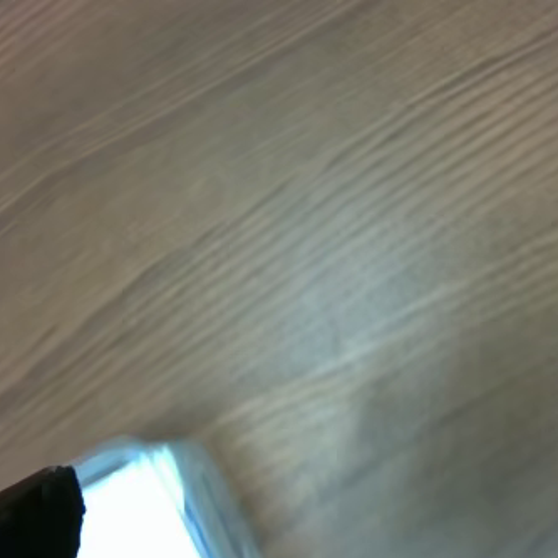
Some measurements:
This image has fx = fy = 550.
Tell me whether the container at pixel (x=211, y=520) sits left of the fingers. Reply YES or NO.

YES

Along the gripper's pointing direction, would the container at pixel (x=211, y=520) lie beyond a 20 inches advance? Reply YES or NO.

NO

Tell me the up/down offset of the container at pixel (x=211, y=520) relative to the end effector's line of sight in the wrist image. Round it. Don't use digits.

Down nine inches

